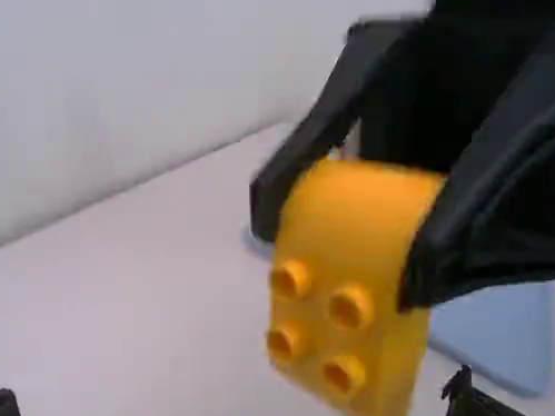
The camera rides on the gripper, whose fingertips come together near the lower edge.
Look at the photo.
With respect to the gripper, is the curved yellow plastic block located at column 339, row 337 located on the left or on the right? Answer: right
